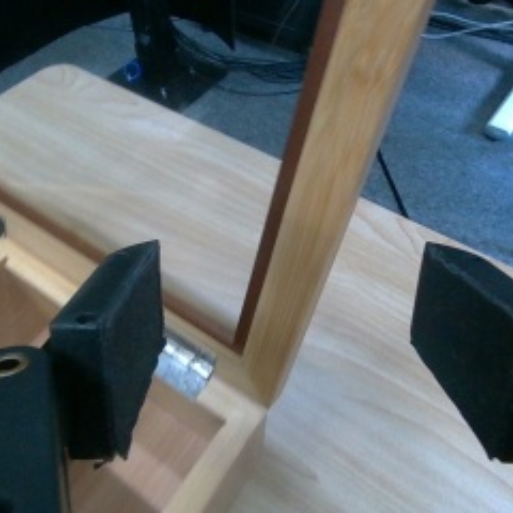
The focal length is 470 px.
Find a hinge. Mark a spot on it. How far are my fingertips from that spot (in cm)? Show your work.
Where the fingertips would meet: at (279, 283), depth: about 11.2 cm
Hinge: at (187, 360), depth: about 19.8 cm
Ahead = object depth - fingertip depth = 19.8 - 11.2 = 8.6 cm
Right of the fingertips: about -3.3 cm
Down from the fingertips: about 3.8 cm
Distance = sqrt(ahead^2 + right^2 + down^2) = sqrt(8.6^2 + (-3.3)^2 + 3.8^2) = 10.0 cm
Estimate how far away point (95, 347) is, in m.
0.069
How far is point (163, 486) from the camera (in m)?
0.235
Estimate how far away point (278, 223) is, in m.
0.151
